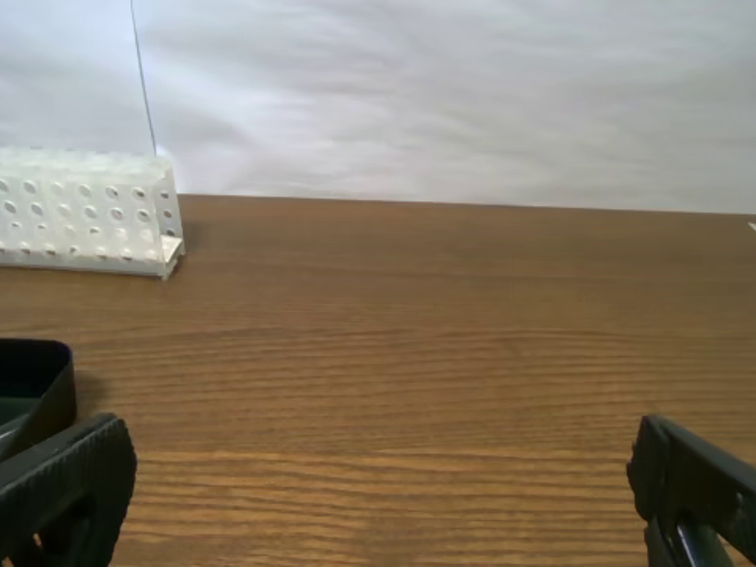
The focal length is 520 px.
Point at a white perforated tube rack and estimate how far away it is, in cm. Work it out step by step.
Pixel: (65, 210)
Opposite edges: (52, 267), (60, 151)
Size in pixels = √((60 - 52)² + (267 - 151)²) = 116 px
Real size ≈ 10.0 cm
Distance = focal length × real size / size in pixels = 520 × 10.0 / 116 = 44.8 cm
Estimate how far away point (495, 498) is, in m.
0.288
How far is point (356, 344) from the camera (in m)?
0.397
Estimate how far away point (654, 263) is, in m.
0.544
